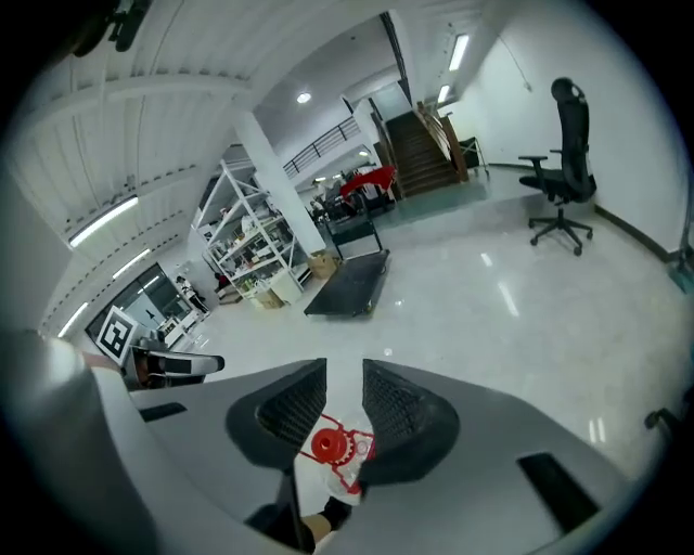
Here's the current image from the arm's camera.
Give me the range from the camera to pixel (x=440, y=240). [meters]
1.64 m.

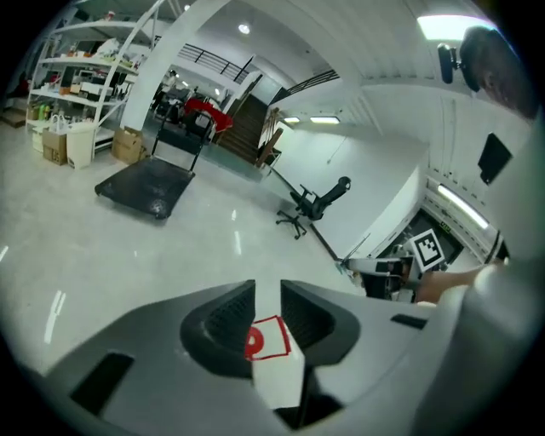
Give me the range from the camera to pixel (x=169, y=289). [meters]
0.54 m.

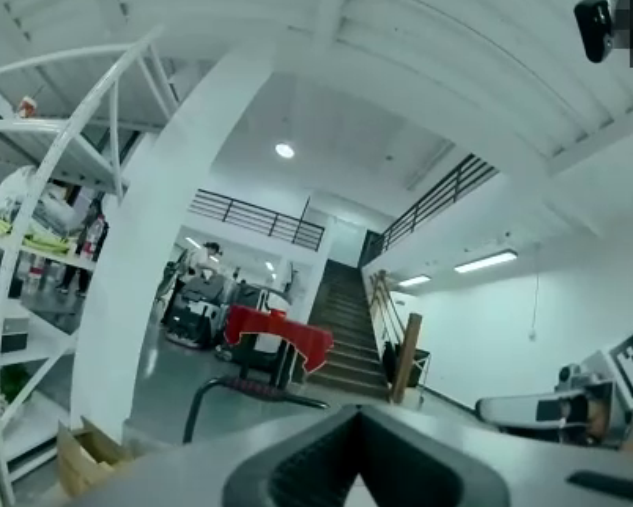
Give me the range from the camera to pixel (x=556, y=408). [meters]
0.11 m.

